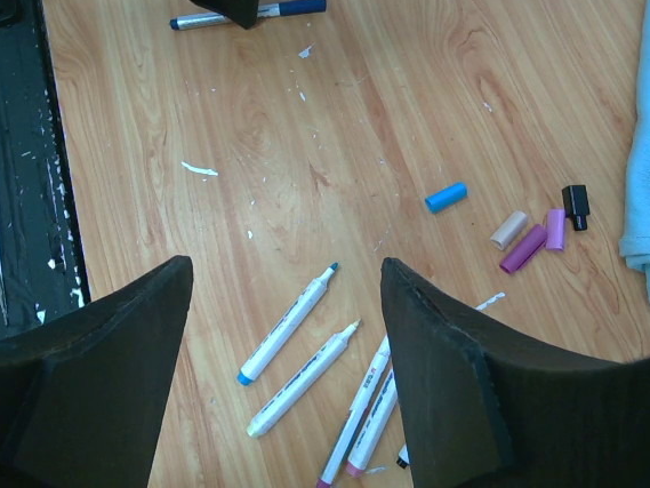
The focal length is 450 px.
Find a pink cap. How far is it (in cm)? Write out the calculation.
Pixel: (556, 214)
Endpoints: (555, 209), (555, 250)
Size in the image = 250 - 209 = 41 px
True size ≈ 3.1 cm
Depth = focal length · true size / size in the image = 450 · 3.1 / 41 = 34.0 cm
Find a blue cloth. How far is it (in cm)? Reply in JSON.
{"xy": [646, 245], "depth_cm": 29.6}
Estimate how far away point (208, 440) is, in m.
0.320
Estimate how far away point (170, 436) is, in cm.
32.3
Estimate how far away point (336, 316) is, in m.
0.332
